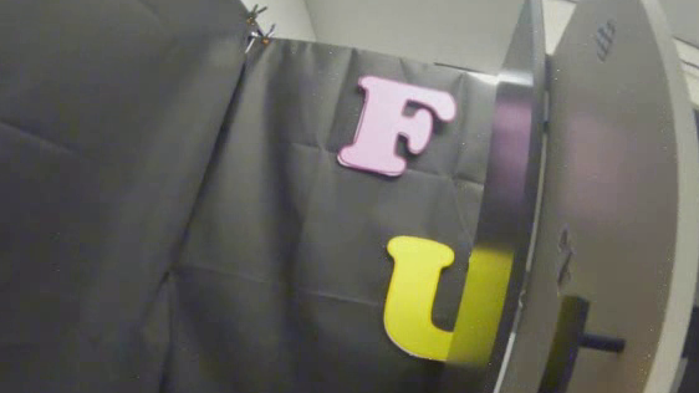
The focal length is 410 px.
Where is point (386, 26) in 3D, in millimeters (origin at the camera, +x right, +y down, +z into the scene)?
(285, -1513, 2834)

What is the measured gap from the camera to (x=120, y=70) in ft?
2.17

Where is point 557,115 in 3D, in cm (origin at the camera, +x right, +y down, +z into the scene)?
(27.2, -13.1, 46.5)

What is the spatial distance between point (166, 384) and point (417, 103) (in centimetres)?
115.7

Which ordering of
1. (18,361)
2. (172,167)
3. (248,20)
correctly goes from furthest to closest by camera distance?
(248,20) → (172,167) → (18,361)

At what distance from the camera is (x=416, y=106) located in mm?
1204

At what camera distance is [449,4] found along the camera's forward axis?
2.41m

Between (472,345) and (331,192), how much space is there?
25.30 inches

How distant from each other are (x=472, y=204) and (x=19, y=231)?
3.500 feet

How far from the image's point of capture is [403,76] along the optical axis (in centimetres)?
125.6

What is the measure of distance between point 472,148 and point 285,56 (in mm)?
687

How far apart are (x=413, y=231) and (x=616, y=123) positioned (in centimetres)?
78.9

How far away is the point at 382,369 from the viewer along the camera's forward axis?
895 millimetres

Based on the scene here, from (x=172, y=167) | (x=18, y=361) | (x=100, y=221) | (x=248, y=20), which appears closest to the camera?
(x=18, y=361)

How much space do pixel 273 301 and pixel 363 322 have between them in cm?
23.6

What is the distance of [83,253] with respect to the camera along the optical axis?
1.958ft

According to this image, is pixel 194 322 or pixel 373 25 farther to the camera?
pixel 373 25

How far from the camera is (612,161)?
28.5 centimetres

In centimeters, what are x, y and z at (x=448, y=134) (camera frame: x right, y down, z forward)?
(29.9, -21.9, 117.6)

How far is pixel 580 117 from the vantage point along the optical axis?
38.2 centimetres

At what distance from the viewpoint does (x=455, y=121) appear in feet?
3.92

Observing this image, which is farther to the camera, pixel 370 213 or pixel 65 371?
pixel 370 213
